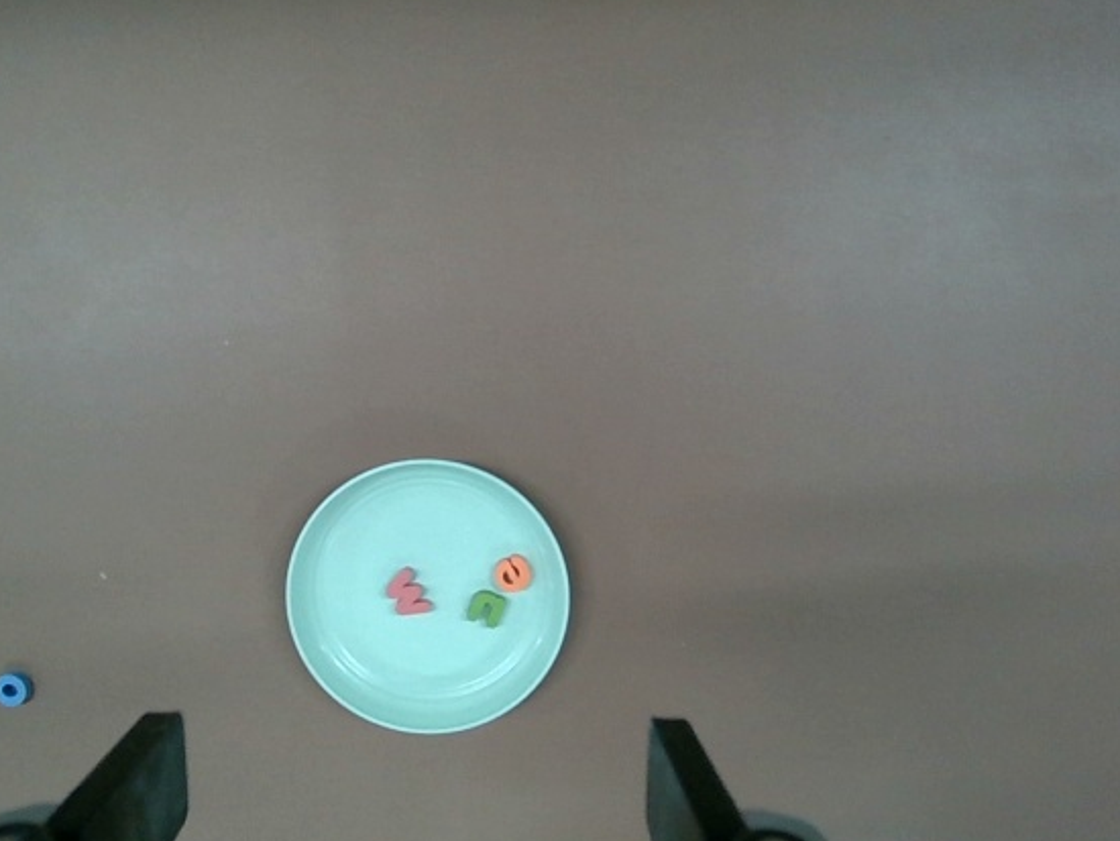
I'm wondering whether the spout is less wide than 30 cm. The camera can't see the spout from here.
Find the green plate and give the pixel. (355,660)
